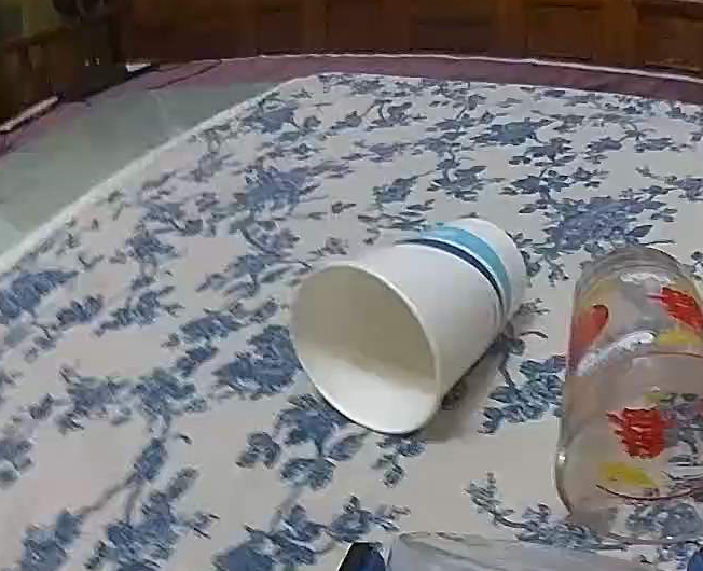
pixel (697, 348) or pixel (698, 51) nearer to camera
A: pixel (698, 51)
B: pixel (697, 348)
B
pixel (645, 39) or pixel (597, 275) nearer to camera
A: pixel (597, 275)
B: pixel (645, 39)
A
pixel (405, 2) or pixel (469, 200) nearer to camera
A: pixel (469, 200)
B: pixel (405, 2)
A
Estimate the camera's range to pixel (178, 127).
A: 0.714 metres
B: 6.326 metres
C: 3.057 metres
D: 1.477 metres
A
